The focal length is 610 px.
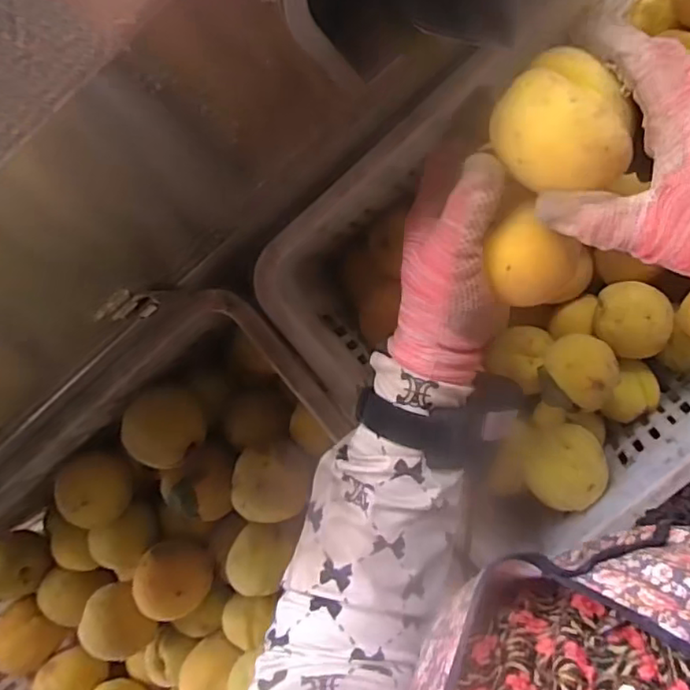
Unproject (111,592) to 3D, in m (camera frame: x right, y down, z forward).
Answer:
(-0.227, 0.246, 0.680)

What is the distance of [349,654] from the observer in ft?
1.154

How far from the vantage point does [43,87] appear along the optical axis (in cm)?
22.4

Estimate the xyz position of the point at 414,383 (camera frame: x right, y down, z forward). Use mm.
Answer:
(41, 21, 343)

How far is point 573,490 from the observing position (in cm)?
49.4

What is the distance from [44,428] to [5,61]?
0.399m

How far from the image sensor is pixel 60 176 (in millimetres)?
632

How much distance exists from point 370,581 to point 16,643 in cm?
55.8

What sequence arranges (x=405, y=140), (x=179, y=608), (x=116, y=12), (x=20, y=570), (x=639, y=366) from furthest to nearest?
(x=20, y=570), (x=179, y=608), (x=639, y=366), (x=405, y=140), (x=116, y=12)

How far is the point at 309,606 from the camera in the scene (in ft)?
1.185

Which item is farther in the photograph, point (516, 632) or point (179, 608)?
point (179, 608)

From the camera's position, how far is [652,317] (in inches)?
18.93

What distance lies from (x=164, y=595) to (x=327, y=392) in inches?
10.86

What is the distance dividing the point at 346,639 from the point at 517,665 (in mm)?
116

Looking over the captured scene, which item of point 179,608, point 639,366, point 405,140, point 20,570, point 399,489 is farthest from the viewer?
point 20,570

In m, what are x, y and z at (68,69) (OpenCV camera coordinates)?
(-0.093, -0.096, 0.221)

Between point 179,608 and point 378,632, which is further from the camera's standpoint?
point 179,608

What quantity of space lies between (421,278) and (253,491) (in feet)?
1.089

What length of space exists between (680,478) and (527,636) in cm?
23.9

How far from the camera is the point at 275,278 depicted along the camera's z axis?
1.663ft

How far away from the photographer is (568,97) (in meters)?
0.259

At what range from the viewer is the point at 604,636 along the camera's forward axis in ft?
0.830

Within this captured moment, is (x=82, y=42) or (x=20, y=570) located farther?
(x=20, y=570)
